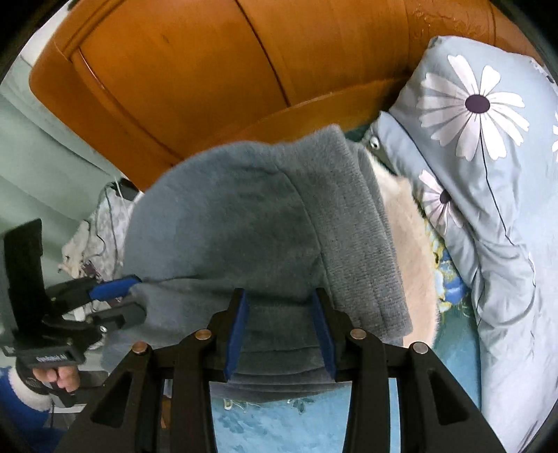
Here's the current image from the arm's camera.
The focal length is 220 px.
Operator: Tell me the distance from the viewpoint to pixel (369, 123). Measure in centimeters. No need to be exact.
Robot: 40
Operator: Could you check if pixel (348, 160) is closer to the camera than 5 cm? Answer yes or no.
Robot: no
Operator: farther from camera: pixel (246, 252) or pixel (396, 83)?
Robot: pixel (396, 83)
Operator: 27 cm: is pixel (184, 139) farther than that from the camera? Answer yes or no.
Robot: yes
